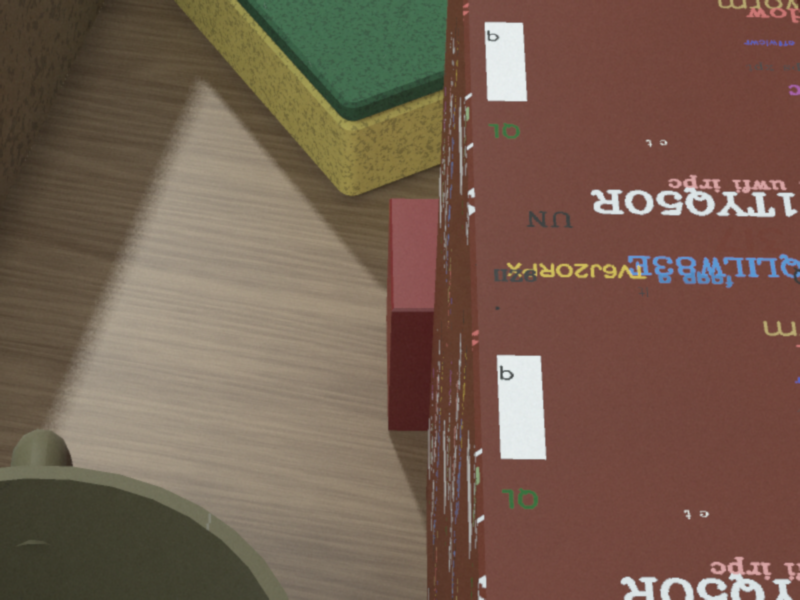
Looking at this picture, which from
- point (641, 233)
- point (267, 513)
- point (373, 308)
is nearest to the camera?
point (641, 233)

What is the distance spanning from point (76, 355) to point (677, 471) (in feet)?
0.960

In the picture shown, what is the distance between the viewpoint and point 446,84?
492 millimetres

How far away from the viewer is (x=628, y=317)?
365 millimetres

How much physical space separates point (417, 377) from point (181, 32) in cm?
15.7

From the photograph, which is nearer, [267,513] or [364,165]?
[267,513]

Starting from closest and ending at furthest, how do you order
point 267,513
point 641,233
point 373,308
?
point 641,233
point 267,513
point 373,308

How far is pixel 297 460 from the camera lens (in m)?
0.593

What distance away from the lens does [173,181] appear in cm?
66.0

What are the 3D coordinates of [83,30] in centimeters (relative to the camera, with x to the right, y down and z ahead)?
(-8.3, -7.0, 69.6)

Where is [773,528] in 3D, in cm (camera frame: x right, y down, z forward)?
(4.7, 2.9, 33.8)

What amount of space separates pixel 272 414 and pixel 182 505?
6.22 inches

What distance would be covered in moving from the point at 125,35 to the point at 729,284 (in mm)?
358

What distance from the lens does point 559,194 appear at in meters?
0.383

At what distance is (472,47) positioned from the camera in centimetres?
40.7

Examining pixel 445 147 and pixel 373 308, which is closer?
pixel 445 147

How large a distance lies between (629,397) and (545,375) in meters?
0.012

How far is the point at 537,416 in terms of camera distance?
0.351 m

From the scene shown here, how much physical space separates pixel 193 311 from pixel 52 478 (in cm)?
18.0

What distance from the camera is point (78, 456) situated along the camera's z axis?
0.592 meters

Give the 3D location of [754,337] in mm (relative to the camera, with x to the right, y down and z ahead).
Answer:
(48, 5, 363)

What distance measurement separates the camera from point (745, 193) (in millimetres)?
384

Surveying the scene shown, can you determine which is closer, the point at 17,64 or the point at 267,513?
the point at 267,513
